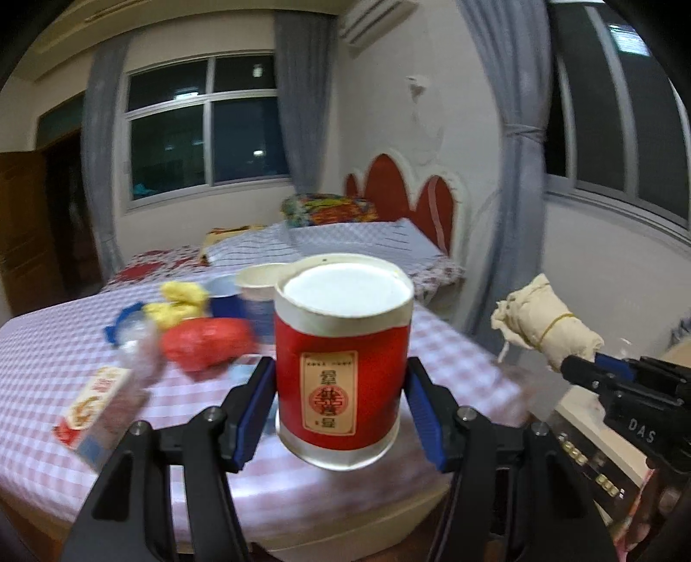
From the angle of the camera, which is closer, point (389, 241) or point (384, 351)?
point (384, 351)

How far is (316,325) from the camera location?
89mm

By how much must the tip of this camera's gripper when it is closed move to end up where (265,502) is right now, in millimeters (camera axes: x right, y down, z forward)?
(-50, 109, 5)

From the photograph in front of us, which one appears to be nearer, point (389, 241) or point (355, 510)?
point (355, 510)

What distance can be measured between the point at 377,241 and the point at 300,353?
5.212ft

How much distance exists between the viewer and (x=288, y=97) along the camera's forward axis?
1.880m

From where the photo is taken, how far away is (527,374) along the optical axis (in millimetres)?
231

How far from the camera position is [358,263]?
0.122 m

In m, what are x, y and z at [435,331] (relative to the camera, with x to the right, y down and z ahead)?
(0.127, 0.048, 0.320)

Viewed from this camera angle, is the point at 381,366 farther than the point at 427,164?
No

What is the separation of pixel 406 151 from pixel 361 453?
1.666 meters

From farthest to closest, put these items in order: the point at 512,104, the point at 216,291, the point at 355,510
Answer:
the point at 512,104 → the point at 216,291 → the point at 355,510

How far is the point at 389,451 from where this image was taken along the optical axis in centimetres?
17.0

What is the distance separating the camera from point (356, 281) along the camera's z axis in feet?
0.352

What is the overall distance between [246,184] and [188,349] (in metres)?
2.304

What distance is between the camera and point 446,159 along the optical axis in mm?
1136

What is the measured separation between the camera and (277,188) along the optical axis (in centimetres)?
229.4

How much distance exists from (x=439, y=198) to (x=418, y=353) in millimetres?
1150

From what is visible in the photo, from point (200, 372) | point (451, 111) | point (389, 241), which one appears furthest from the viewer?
point (389, 241)

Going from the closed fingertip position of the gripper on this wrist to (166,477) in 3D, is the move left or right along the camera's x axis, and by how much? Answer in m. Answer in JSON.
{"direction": "left", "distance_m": 0.055}

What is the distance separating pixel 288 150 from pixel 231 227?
87.6cm

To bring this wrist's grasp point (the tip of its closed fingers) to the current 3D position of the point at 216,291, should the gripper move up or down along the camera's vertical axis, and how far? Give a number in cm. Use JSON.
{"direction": "up", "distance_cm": 3.8}

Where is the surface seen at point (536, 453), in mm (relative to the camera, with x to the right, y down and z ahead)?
(59, 48, 51)

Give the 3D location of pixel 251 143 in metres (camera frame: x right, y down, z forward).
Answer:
(-0.794, -1.396, 2.078)

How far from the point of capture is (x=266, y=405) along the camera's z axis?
0.097 m

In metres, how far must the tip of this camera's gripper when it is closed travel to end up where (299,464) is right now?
0.099

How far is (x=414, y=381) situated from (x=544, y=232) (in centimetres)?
102.8
